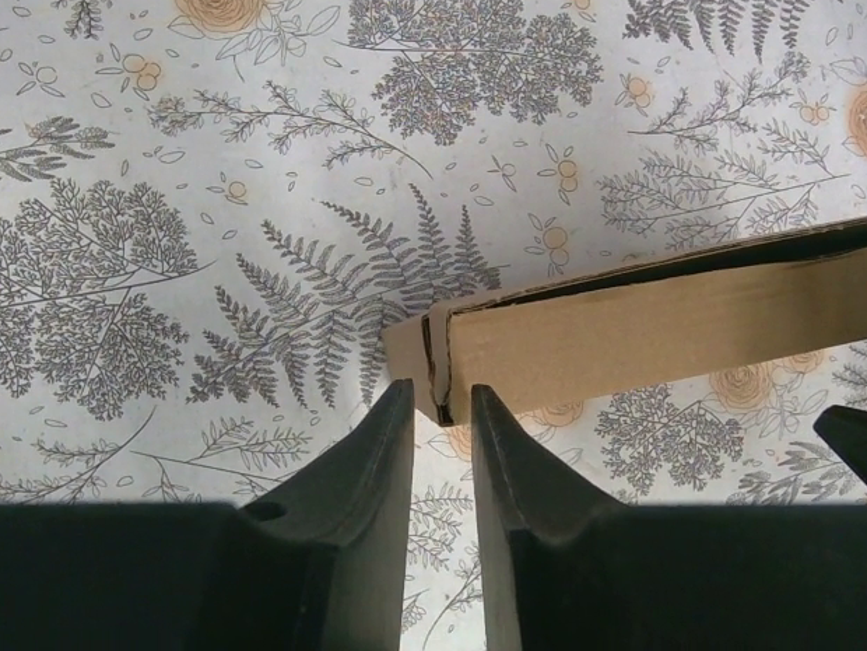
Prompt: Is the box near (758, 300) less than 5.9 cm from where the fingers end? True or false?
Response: False

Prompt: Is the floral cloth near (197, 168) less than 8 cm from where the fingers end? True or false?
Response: False

